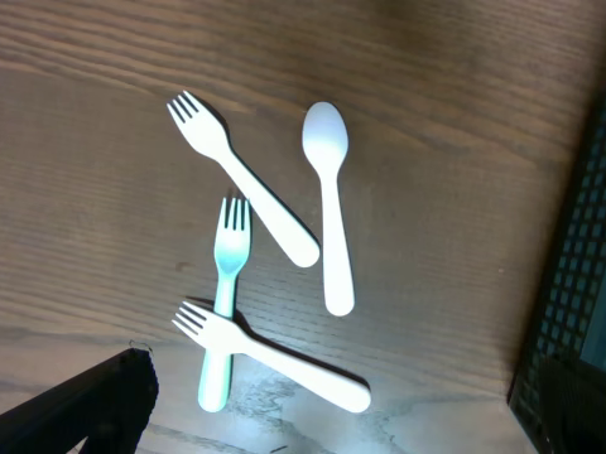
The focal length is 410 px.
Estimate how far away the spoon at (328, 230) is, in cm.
31.0
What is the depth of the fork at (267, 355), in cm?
31.1
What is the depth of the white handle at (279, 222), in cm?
30.8
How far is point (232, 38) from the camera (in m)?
0.307
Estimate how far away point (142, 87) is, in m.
0.305
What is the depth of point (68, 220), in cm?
30.5
